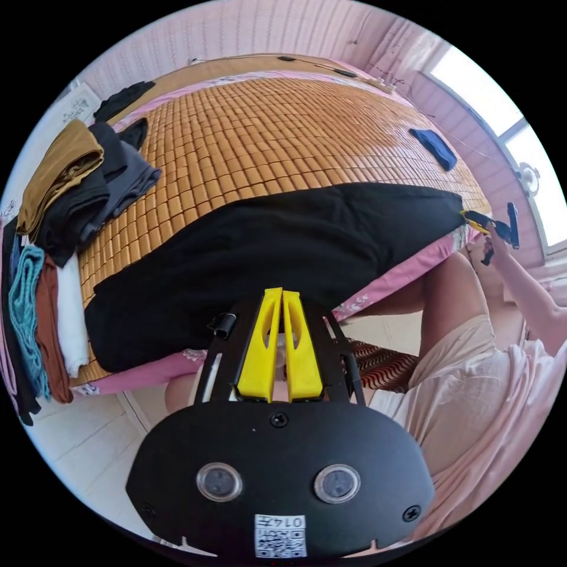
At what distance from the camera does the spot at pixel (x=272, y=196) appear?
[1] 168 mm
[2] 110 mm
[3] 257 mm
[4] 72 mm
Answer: [3] 257 mm
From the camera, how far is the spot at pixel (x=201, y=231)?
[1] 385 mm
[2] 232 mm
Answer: [2] 232 mm
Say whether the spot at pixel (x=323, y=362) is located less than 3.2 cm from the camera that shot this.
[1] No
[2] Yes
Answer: [1] No
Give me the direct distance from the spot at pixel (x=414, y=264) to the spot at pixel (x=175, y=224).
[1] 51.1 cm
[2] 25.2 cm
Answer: [1] 51.1 cm
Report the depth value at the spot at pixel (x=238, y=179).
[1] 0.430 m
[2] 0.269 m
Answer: [2] 0.269 m
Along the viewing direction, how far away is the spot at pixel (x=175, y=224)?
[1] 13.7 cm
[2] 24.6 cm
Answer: [2] 24.6 cm
